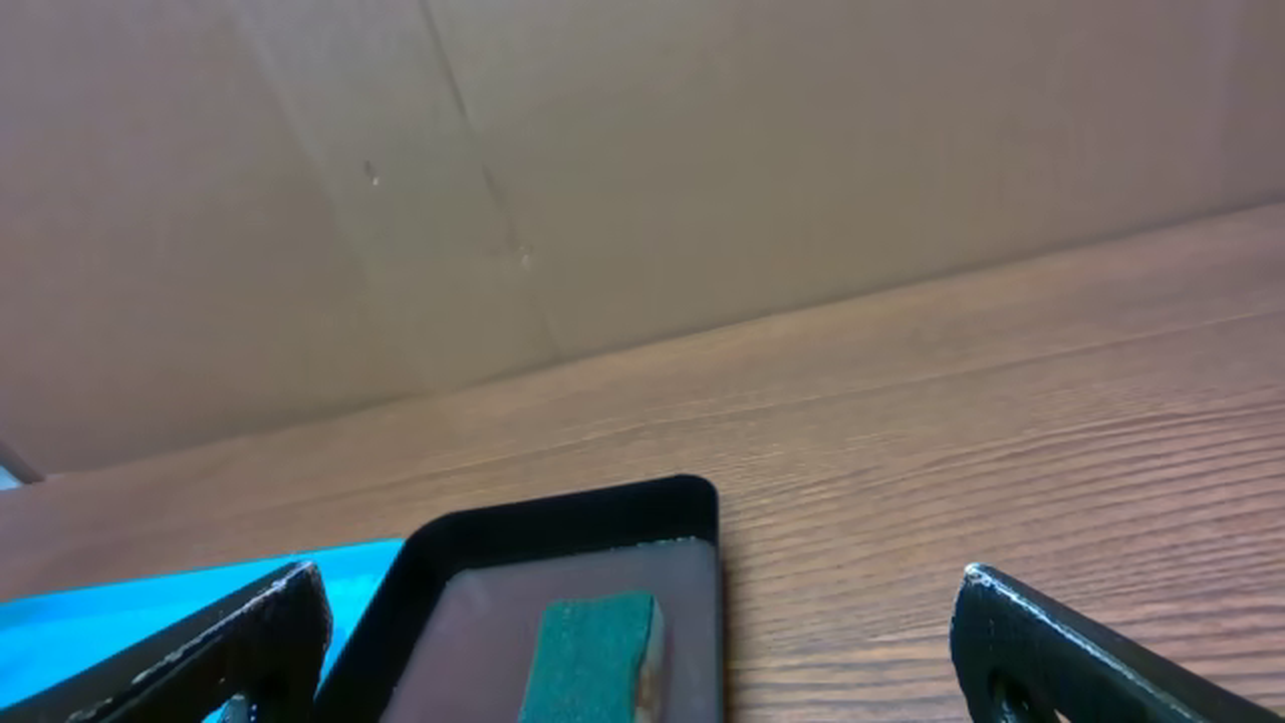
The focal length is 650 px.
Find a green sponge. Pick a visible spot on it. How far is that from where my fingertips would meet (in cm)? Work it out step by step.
Where the fingertips would meet: at (635, 598), depth ≈ 9.5 cm
Green sponge: at (595, 669), depth ≈ 28.1 cm
Ahead = object depth - fingertip depth = 28.1 - 9.5 = 18.6 cm
Right of the fingertips ≈ -1.8 cm
Down from the fingertips ≈ 10.0 cm
Straight-line distance = √(ahead² + right² + down²) = √(18.6² + (-1.8)² + 10.0²) = 21.2 cm
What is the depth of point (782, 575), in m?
0.333
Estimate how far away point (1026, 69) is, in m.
0.504
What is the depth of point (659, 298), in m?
0.618
